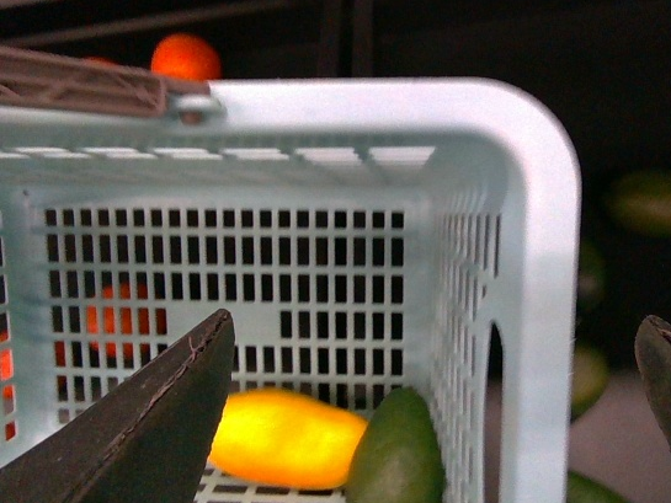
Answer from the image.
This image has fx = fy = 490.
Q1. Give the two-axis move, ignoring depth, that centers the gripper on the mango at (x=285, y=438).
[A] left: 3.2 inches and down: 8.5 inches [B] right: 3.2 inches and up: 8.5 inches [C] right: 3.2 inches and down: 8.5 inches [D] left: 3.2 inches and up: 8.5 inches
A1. A

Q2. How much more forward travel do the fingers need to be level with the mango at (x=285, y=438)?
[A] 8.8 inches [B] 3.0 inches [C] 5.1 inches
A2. C

